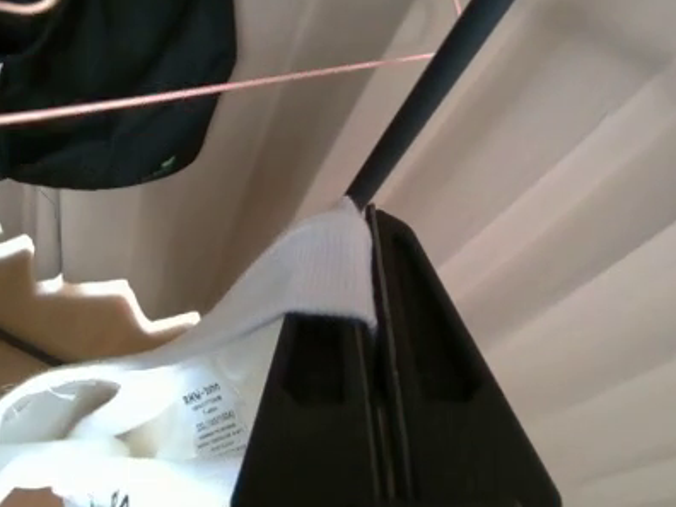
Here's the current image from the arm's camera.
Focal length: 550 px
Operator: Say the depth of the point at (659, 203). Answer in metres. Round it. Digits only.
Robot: 0.67
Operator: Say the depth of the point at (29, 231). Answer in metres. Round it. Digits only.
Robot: 1.30
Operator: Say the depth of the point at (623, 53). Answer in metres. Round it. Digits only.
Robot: 0.57
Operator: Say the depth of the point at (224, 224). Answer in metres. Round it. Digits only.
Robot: 1.09
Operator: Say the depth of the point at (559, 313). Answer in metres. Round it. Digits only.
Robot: 0.88
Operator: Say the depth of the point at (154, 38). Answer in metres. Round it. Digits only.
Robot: 0.53
